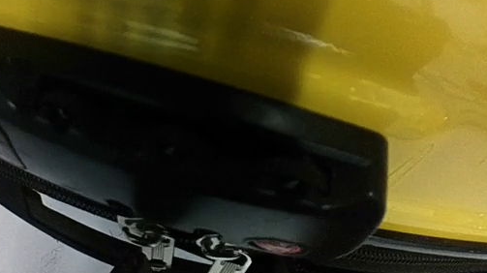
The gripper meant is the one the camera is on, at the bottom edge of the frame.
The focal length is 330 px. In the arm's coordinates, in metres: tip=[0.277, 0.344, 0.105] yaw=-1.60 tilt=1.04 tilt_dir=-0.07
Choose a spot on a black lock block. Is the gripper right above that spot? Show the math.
Black lock block: pixel (161, 124)
Spot straight below the gripper: (213, 261)
Gap right in the picture ≈ -0.011 m
Gap up in the picture ≈ 0.011 m
Picture right, in the arm's axes = (cos(yaw), sin(yaw)) = (cos(-1.60), sin(-1.60)) = (-0.029, -1.000)
Picture up, in the arm's axes = (-sin(yaw), cos(yaw)) = (1.000, -0.029)
Move = gap right · picture right + gap up · picture up = -0.011 · (-0.029, -1.000) + 0.011 · (1.000, -0.029) = (0.011, 0.011) m
Goal = tip + move = (0.277, 0.344) + (0.011, 0.011) = (0.288, 0.355) m
Distance to move = √(0.011² + 0.011²) = 0.016 m
Lined up (within 0.02 m)? 0.016 < 0.02, so yes
